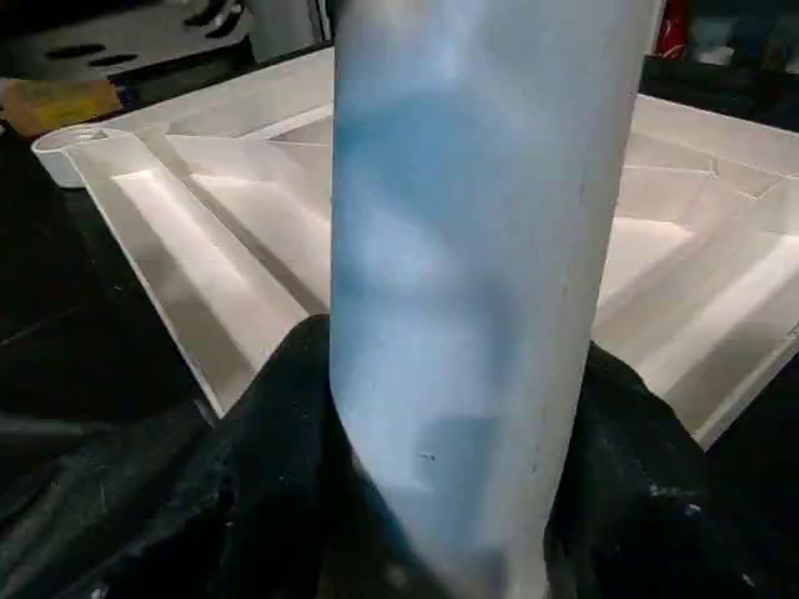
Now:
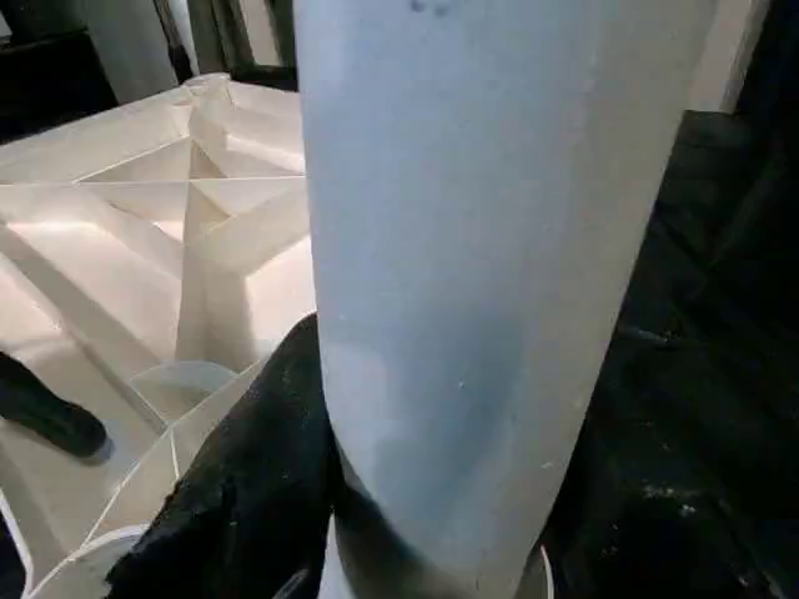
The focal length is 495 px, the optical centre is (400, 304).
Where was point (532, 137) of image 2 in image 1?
out of view
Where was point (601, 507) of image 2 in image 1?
on the gripper
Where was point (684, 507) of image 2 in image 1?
on the gripper
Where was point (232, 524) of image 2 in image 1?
on the gripper
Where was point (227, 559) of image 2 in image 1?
on the gripper
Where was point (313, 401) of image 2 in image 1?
on the gripper
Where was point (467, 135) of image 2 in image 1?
out of view
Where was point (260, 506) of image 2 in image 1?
on the gripper
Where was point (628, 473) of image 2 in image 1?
on the gripper
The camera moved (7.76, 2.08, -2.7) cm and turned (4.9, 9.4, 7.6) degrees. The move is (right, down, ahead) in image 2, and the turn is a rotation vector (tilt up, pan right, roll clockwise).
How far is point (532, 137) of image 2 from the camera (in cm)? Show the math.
Match in image 1: out of view, so can't triangulate
Estimated depth ~ 4.3 cm
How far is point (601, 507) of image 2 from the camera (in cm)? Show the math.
Match in image 1: it moves with the camera, so can't triangulate
Estimated depth ~ 6.3 cm
